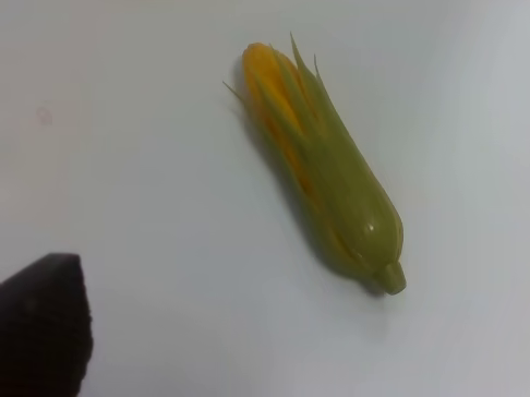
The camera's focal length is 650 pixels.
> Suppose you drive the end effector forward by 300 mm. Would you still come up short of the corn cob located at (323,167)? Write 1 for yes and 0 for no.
0
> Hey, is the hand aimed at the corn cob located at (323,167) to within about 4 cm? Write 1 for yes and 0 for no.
0
